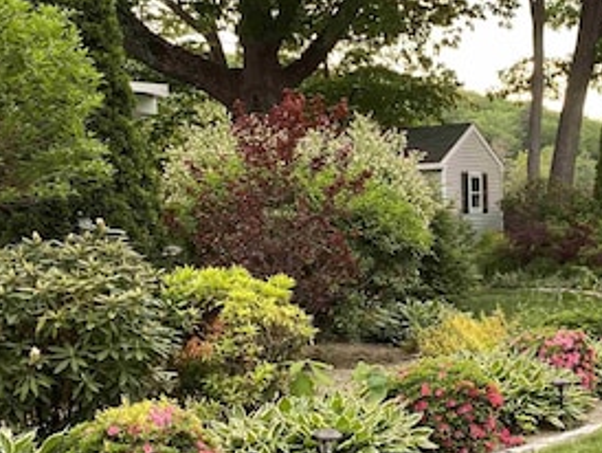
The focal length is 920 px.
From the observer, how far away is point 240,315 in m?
6.34

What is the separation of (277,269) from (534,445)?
3.22 m

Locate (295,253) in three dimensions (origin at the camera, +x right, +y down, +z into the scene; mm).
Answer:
(-33, 243, 8034)

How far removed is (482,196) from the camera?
26372mm

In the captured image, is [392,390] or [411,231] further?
[411,231]

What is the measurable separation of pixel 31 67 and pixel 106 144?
4.87ft

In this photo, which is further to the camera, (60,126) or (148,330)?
(60,126)

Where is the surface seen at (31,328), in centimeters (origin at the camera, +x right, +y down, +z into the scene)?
(-143, 56, 518)

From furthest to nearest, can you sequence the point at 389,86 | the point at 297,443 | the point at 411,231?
1. the point at 389,86
2. the point at 411,231
3. the point at 297,443

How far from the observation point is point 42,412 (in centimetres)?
527

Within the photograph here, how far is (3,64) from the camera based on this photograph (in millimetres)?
6928

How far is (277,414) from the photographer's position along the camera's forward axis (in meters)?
5.16

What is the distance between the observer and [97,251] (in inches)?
229

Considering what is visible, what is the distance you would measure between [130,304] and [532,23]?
1793cm

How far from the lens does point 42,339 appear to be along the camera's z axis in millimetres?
5154

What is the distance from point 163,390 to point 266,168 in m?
3.14

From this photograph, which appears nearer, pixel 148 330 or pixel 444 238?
pixel 148 330

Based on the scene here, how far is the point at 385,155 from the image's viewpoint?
10422 millimetres

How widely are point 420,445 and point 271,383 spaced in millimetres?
1314

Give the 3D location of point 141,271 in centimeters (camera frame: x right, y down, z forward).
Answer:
(-92, 27, 563)

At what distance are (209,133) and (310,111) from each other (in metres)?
2.31

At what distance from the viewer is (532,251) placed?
17.8 m

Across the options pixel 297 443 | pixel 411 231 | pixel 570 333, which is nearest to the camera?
pixel 297 443
